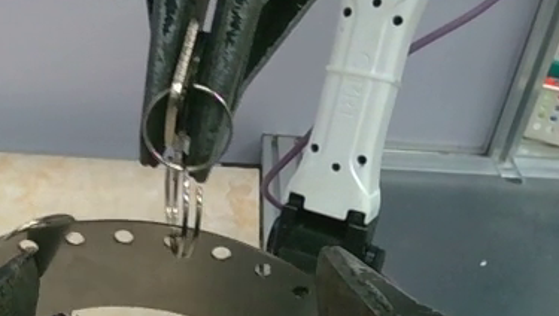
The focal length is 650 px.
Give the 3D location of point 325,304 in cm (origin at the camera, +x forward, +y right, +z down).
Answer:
(13.5, 0.9, 3.1)

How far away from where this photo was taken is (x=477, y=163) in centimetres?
84.3

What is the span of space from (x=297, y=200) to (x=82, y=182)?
1.145 ft

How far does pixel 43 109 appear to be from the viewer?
31.80 inches

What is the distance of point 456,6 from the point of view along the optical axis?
2.481 ft

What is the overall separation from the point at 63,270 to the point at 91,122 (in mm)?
701

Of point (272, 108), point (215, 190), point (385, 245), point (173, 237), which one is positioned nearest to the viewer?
point (173, 237)

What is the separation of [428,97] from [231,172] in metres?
0.26

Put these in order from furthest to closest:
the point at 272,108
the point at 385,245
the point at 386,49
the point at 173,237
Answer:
the point at 272,108
the point at 385,245
the point at 386,49
the point at 173,237

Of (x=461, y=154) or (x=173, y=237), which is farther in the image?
(x=461, y=154)

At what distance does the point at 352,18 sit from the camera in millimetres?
471

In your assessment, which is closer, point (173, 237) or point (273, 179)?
point (173, 237)

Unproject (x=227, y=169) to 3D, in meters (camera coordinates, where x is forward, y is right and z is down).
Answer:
(0.792, -0.067, 0.014)

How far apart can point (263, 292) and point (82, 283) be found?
4.5 centimetres

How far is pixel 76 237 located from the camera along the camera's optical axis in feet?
0.49

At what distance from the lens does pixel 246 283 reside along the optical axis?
156 mm

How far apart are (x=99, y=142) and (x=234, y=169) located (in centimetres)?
19.4

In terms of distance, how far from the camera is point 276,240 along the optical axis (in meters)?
0.50

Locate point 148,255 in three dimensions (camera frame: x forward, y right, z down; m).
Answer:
(0.149, -0.031, 0.023)

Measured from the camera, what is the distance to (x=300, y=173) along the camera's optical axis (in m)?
0.49

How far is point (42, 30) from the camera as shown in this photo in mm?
748

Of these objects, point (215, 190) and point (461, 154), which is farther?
point (461, 154)

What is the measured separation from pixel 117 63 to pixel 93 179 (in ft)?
0.48
